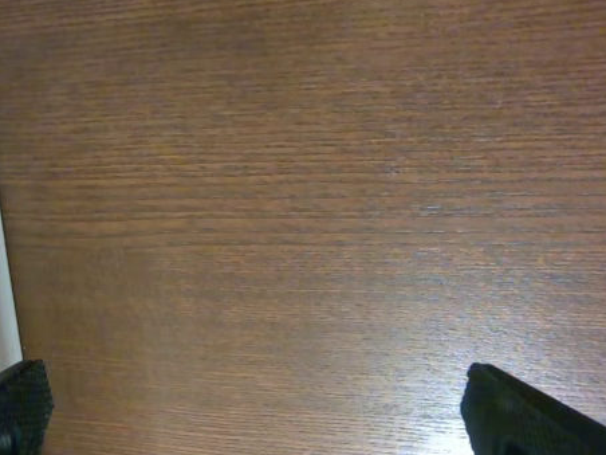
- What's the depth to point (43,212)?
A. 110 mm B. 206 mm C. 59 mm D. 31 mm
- B.
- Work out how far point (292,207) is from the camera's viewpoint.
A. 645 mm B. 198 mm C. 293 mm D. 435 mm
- B.
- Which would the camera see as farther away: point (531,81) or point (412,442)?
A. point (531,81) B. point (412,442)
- B.
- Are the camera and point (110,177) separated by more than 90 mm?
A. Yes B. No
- A.
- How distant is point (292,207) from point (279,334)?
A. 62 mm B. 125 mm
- A.
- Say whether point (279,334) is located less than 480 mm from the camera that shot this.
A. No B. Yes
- B.
